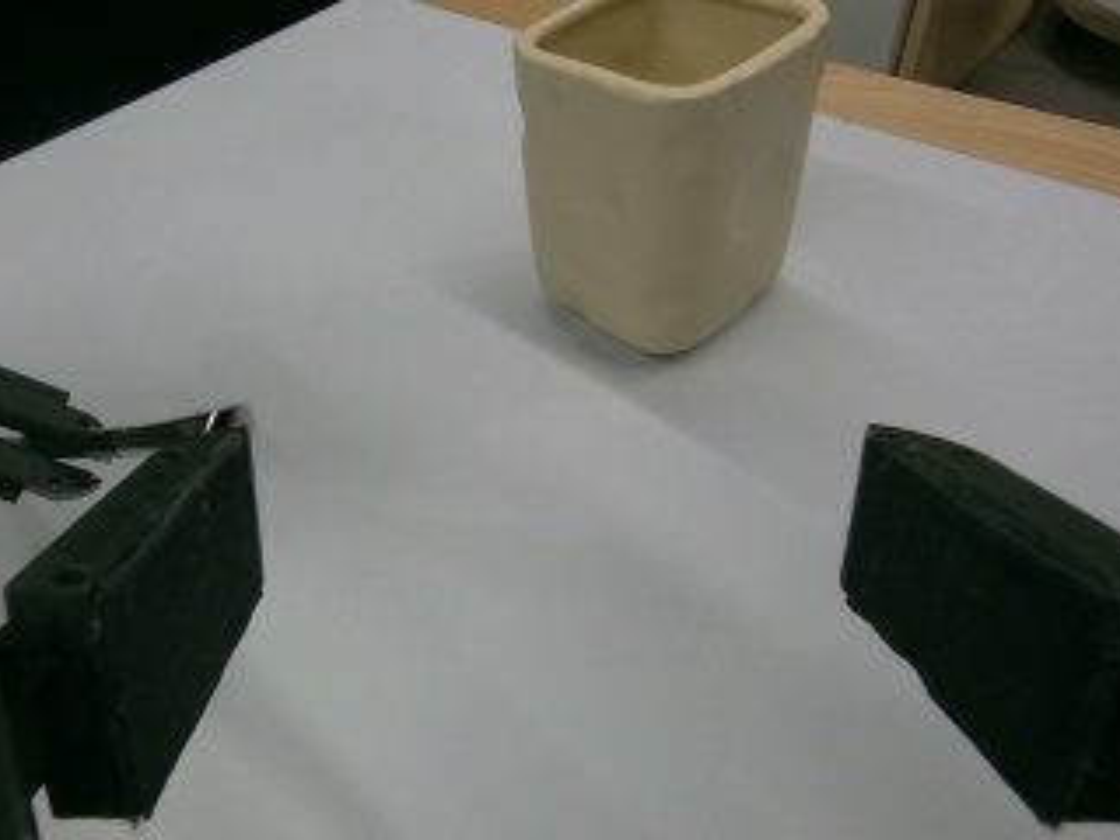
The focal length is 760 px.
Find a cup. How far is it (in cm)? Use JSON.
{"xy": [712, 120], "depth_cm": 21.5}
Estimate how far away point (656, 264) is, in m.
0.25
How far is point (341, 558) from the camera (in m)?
0.25
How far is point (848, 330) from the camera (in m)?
0.29
